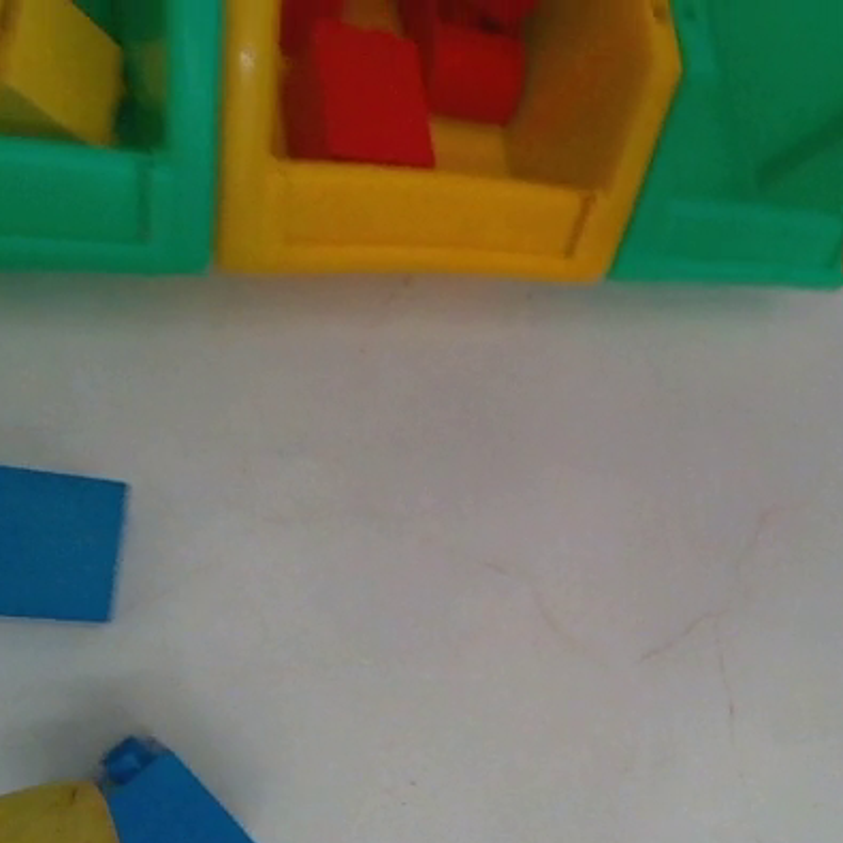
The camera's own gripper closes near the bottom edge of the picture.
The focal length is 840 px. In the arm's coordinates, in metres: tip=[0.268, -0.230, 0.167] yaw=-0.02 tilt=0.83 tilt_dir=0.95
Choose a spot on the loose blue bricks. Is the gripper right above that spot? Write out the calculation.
Loose blue bricks: pixel (13, 538)
Spot straight below the gripper: (232, 747)
Offset right in the image ≈ -0.054 m
Offset up in the image ≈ 0.046 m
Image right, in the arm's axes = (cos(yaw), sin(yaw)) = (cos(-0.02), sin(-0.02)) = (1.000, -0.020)
Image up, in the arm's axes = (-sin(yaw), cos(yaw)) = (0.020, 1.000)
Move = offset right × image right + offset up × image up = -0.054 × (1.000, -0.020) + 0.046 × (0.020, 1.000) = (-0.053, 0.047) m
New position = tip + move = (0.268, -0.230) + (-0.053, 0.047) = (0.215, -0.183) m
Length of the move = √((-0.053)² + 0.047²) = 0.071 m
Lined up (within 0.02 m)? 0.071 ≥ 0.02, so no
